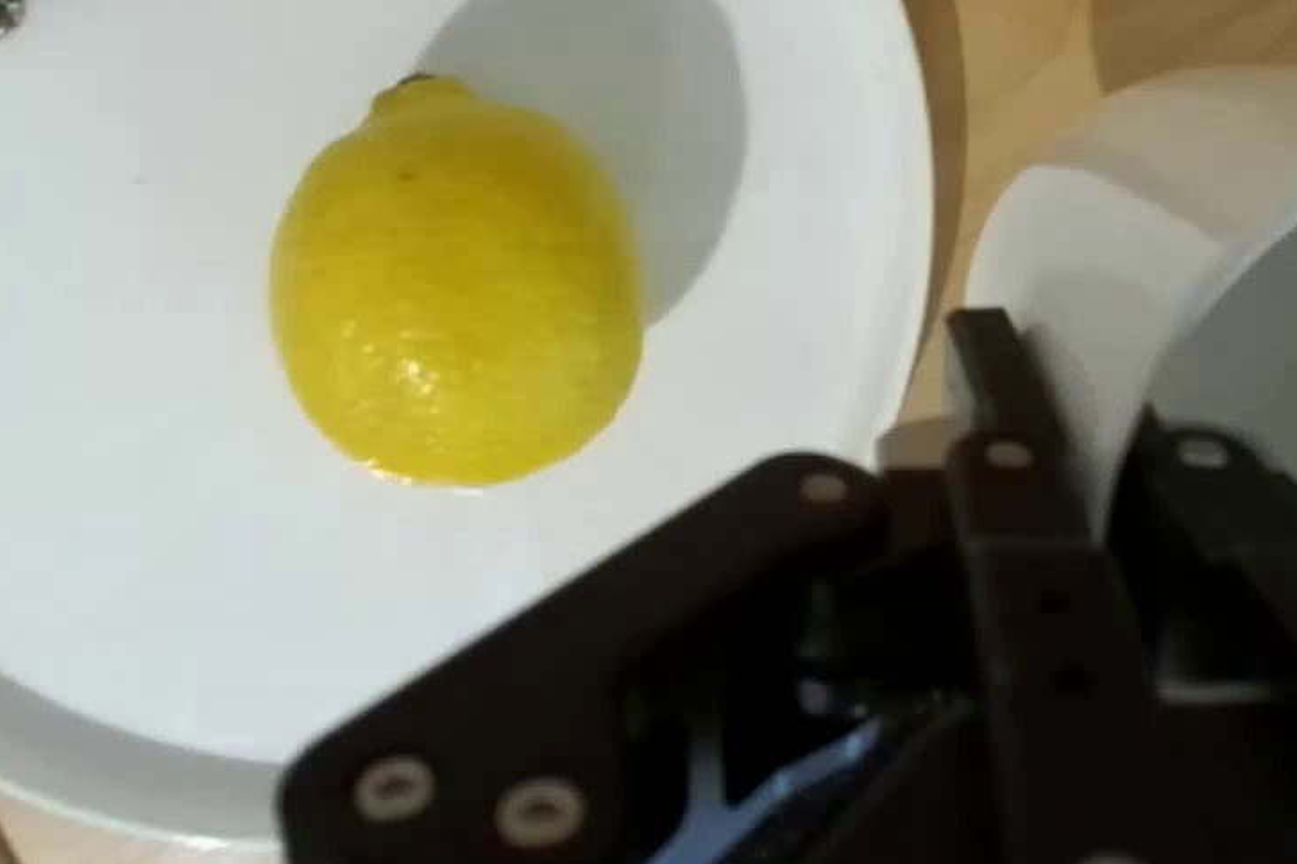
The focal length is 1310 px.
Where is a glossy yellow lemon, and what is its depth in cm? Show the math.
Position in the image: (460, 288)
Endpoints: (387, 474), (532, 112)
Size in the image = √((532 - 387)² + (474 - 112)²) = 390 px
Actual size ≈ 6.9 cm
Depth = focal length · actual size / size in the image = 1310 · 6.9 / 390 = 23.2 cm
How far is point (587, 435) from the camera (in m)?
0.240
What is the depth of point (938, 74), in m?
0.277
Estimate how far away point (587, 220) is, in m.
0.229
